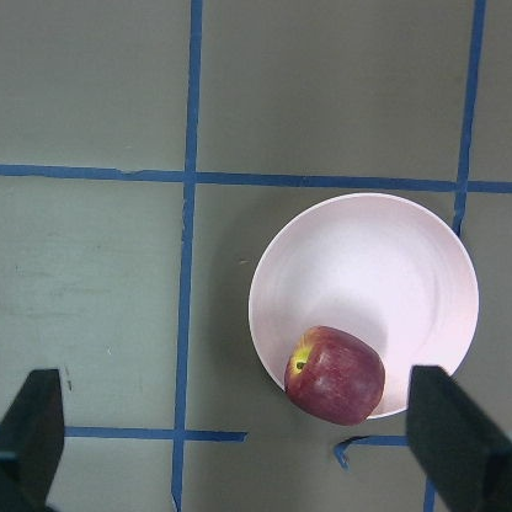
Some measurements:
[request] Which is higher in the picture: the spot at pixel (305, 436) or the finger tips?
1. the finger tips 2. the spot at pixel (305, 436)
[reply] 1.
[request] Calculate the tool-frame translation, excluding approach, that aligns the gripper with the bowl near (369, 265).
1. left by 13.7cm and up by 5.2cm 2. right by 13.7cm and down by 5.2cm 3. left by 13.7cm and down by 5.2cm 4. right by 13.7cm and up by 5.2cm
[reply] 2.
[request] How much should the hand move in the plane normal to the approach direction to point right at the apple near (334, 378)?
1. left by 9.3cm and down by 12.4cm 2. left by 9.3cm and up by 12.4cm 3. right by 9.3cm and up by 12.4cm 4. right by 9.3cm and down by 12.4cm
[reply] 4.
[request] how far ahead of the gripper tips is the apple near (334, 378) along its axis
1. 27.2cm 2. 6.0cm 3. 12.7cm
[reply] 1.
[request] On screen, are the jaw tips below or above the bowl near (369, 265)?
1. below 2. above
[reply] 1.
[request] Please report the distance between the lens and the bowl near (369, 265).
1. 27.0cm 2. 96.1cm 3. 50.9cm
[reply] 3.
